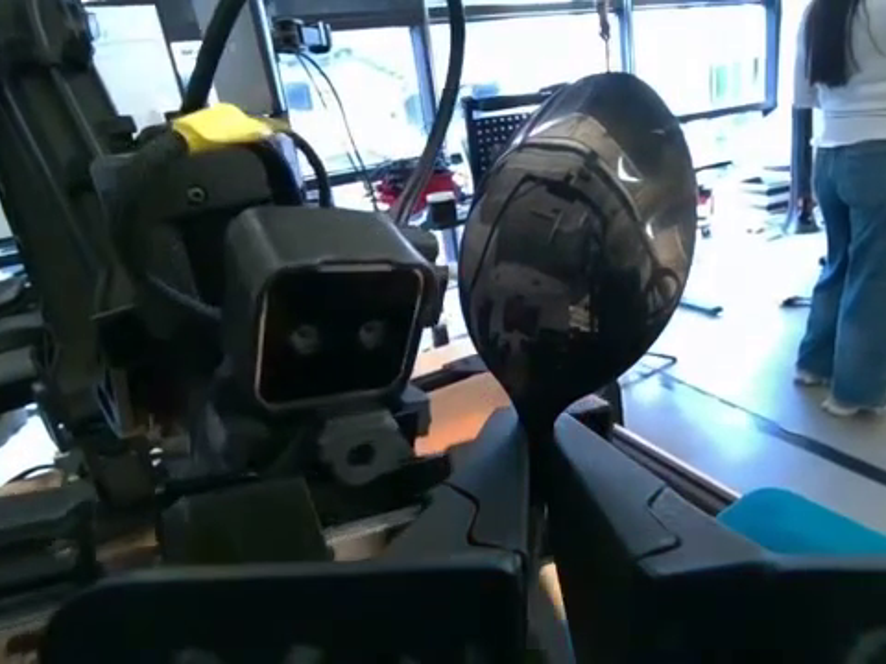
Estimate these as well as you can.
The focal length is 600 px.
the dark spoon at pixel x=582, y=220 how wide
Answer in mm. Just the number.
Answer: 47
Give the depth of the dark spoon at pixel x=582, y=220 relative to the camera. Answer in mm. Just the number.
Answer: 90
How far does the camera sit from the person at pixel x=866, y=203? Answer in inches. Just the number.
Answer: 68.7
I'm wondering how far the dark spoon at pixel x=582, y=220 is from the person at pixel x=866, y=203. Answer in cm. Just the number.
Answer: 201.4
